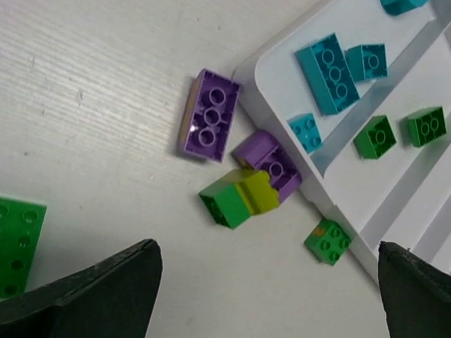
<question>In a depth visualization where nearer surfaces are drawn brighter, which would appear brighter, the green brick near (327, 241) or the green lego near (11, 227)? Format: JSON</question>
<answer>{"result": "the green lego"}</answer>
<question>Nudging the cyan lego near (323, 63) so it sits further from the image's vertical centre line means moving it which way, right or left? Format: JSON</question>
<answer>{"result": "right"}</answer>
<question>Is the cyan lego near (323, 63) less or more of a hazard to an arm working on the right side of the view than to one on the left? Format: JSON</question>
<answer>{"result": "more"}</answer>
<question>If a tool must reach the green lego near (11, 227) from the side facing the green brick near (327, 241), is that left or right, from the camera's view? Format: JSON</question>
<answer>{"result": "right"}</answer>
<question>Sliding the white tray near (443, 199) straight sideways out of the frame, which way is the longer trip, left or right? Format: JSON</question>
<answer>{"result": "left"}</answer>
